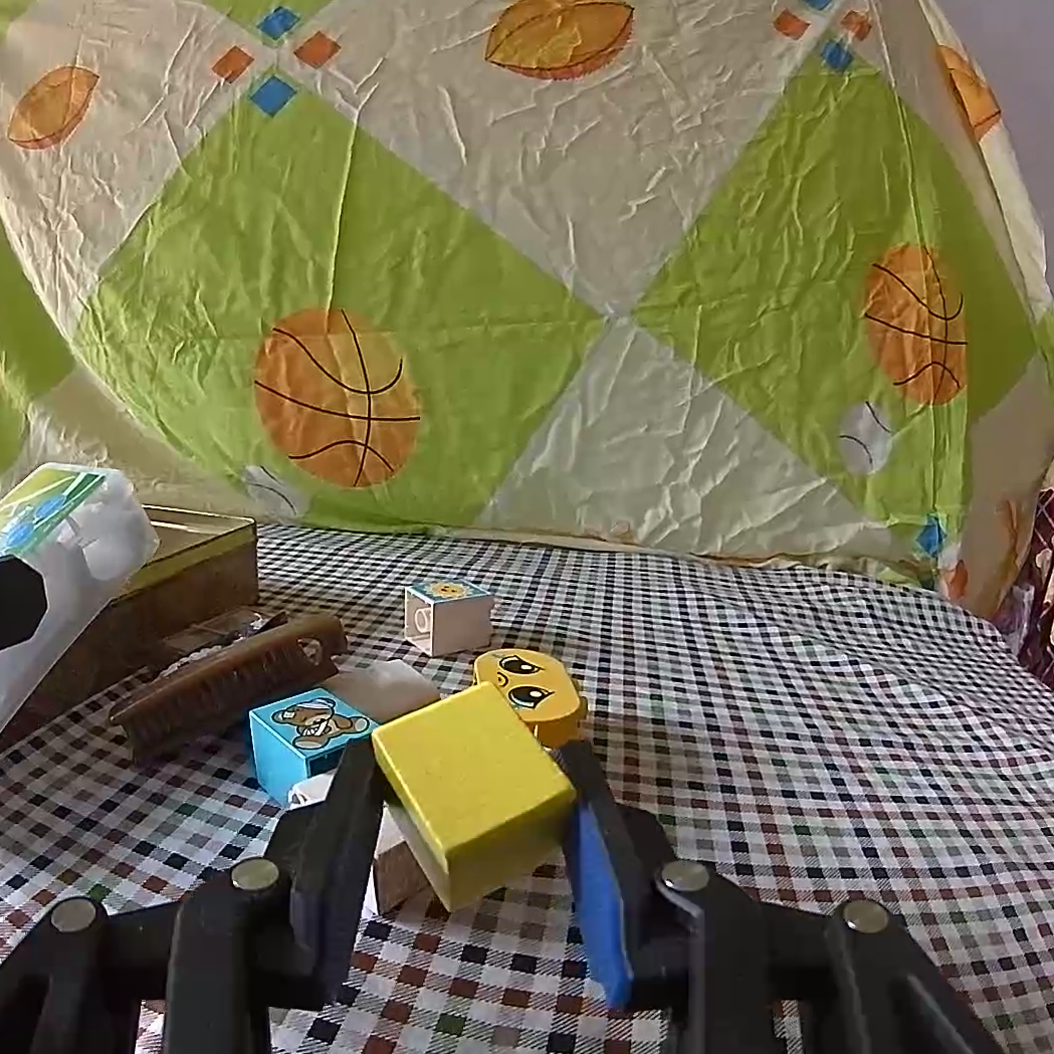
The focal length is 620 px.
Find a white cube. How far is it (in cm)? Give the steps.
Pixel: (448, 615)
Endpoints: (404, 616), (491, 616)
Size in the image = 491 - 404 = 87 px
Physical size ≈ 4.9 cm
Depth = focal length × physical size / size in the image = 620 × 4.9 / 87 = 34.9 cm
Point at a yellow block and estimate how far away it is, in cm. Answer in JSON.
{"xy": [473, 781], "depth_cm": 9.7}
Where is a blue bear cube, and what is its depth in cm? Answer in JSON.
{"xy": [307, 735], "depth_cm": 19.2}
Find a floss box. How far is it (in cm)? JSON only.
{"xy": [56, 550], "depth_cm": 11.8}
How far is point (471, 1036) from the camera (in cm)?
12.0
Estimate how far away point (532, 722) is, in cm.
21.1
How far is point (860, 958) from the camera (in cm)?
5.5
